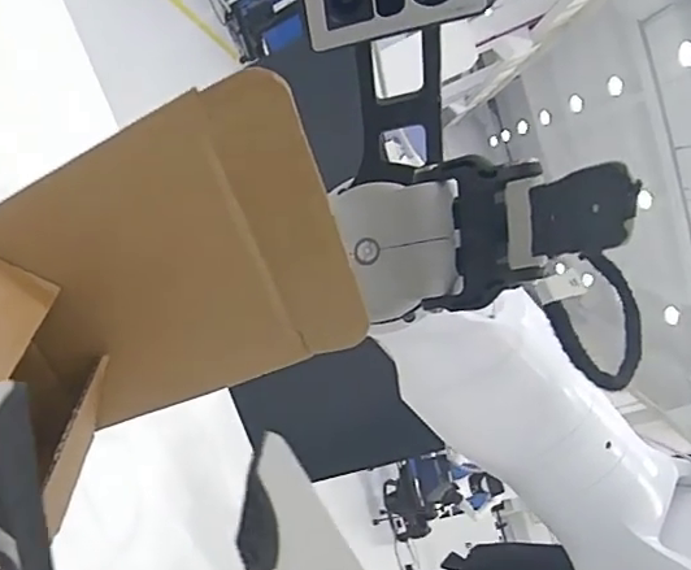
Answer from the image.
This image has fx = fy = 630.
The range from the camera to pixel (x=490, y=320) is 38 cm.
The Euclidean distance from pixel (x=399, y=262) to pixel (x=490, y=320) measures 16 cm.
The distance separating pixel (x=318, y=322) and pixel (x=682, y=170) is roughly 789 cm.
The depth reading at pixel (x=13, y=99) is 40 cm.
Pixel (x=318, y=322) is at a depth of 18 cm.
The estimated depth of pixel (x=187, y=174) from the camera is 16 cm.
